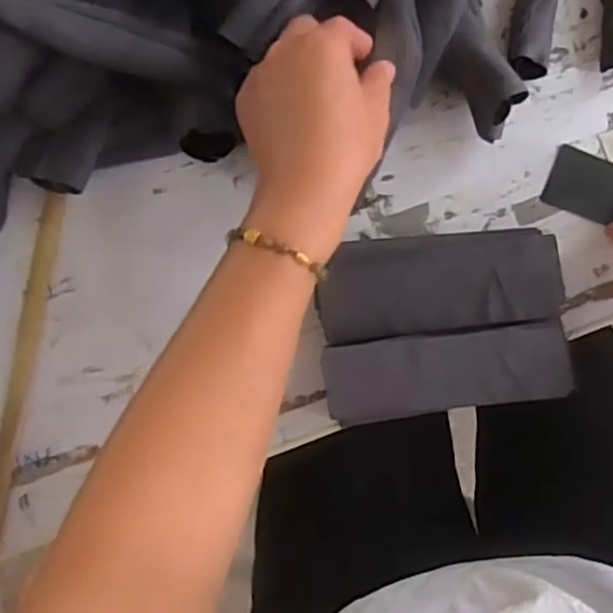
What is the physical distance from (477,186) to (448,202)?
0.077 feet

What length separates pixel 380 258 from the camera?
17.73 inches

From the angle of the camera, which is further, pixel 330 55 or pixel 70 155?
pixel 70 155

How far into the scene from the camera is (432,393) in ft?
1.420

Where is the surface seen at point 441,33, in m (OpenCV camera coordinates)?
(0.090, -0.178, 0.445)

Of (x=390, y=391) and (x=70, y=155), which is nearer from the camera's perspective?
(x=390, y=391)

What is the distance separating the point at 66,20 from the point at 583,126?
1.091 feet

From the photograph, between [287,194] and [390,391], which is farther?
[390,391]

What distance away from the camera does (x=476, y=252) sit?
1.409 ft

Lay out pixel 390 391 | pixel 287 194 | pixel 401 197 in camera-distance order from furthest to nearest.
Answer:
pixel 401 197, pixel 390 391, pixel 287 194

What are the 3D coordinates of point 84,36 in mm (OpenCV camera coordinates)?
(-122, -157, 442)

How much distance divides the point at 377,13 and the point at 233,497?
0.303m

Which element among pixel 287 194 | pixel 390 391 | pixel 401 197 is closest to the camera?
pixel 287 194

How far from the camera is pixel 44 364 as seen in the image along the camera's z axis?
0.528m

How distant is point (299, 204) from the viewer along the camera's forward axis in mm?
371

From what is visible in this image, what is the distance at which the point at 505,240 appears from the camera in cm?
42.5

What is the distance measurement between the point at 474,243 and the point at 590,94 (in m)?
0.155

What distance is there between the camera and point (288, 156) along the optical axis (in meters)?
0.377

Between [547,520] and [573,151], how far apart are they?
306 millimetres

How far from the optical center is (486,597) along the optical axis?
401mm

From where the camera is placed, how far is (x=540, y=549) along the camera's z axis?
0.558 metres

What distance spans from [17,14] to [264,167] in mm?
166

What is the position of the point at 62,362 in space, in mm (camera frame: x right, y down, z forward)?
(-159, 38, 529)
